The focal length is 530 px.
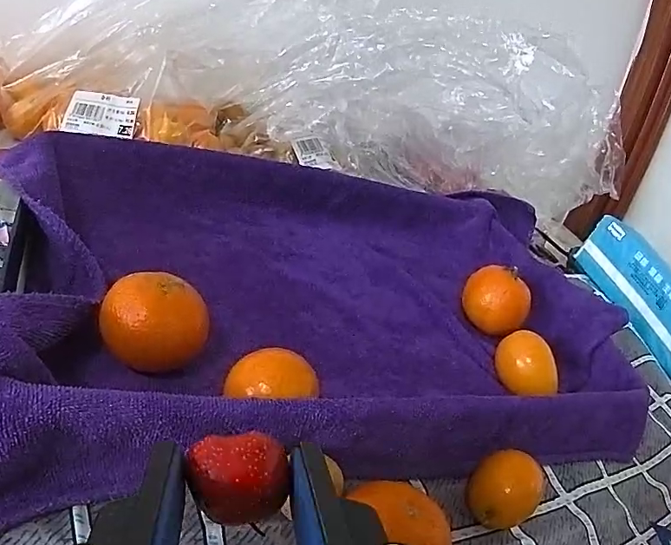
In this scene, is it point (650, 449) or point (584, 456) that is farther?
point (650, 449)

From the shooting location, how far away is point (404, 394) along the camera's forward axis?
237 millimetres

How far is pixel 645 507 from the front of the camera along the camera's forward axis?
0.774 feet

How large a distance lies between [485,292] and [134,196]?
208 millimetres

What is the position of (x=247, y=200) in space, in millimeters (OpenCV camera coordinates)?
(-54, -45, 327)

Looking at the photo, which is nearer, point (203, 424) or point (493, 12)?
point (203, 424)

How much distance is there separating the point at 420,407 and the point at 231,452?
9.2cm

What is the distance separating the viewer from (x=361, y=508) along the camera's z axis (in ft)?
0.299

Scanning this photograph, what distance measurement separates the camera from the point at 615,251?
43.4 cm

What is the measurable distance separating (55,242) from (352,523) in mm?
172

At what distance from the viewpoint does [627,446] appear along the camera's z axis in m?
0.259

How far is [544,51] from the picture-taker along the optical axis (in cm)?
31.7

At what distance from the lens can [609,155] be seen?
526 millimetres

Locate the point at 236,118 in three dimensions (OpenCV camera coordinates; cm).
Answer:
(-7.5, -12.2, 40.3)

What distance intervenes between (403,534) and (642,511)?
181 mm

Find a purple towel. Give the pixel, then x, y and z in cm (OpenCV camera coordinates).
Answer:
(289, 239), at (-2.8, -2.0, 32.1)

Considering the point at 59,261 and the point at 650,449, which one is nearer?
the point at 59,261

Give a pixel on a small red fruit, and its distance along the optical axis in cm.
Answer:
[239, 474], 10.5 cm

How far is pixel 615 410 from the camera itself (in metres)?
0.246
